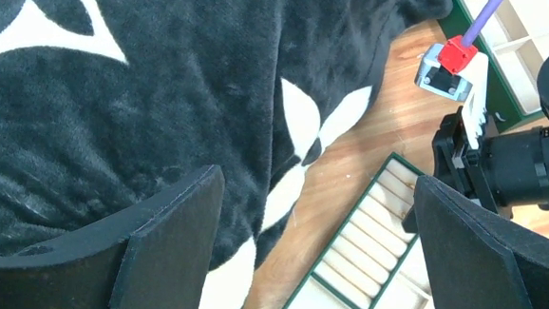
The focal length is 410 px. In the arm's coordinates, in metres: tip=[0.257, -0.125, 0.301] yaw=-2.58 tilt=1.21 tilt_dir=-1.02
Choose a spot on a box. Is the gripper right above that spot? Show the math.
Box: pixel (358, 308)
Spot straight below the gripper: (311, 241)
Gap right in the image ≈ 0.047 m
Gap up in the image ≈ -0.061 m
Image right, in the arm's axes = (cos(yaw), sin(yaw)) = (cos(-2.58), sin(-2.58)) = (-0.846, -0.533)
Image up, in the arm's axes = (-sin(yaw), cos(yaw)) = (0.533, -0.846)
Move = gap right × image right + gap up × image up = 0.047 × (-0.846, -0.533) + (-0.061) × (0.533, -0.846) = (-0.072, 0.027) m
Target = tip + move = (0.257, -0.125) + (-0.072, 0.027) = (0.185, -0.098) m
Length of the move = √((-0.072)² + 0.027²) = 0.077 m
Lined up (within 0.02 m)? 0.077 ≥ 0.02, so no
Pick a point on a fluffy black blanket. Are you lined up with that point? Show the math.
Fluffy black blanket: pixel (157, 44)
Spot straight below the gripper: (311, 241)
Gap right in the image ≈ -0.102 m
Gap up in the image ≈ 0.102 m
Image right, in the arm's axes = (cos(yaw), sin(yaw)) = (cos(-2.58), sin(-2.58)) = (-0.846, -0.533)
Image up, in the arm's axes = (-sin(yaw), cos(yaw)) = (0.533, -0.846)
Move = gap right × image right + gap up × image up = -0.102 × (-0.846, -0.533) + 0.102 × (0.533, -0.846) = (0.141, -0.032) m
Target = tip + move = (0.257, -0.125) + (0.141, -0.032) = (0.398, -0.157) m
Length of the move = √(0.141² + (-0.032)²) = 0.145 m
Lined up (within 0.02 m)? 0.145 ≥ 0.02, so no
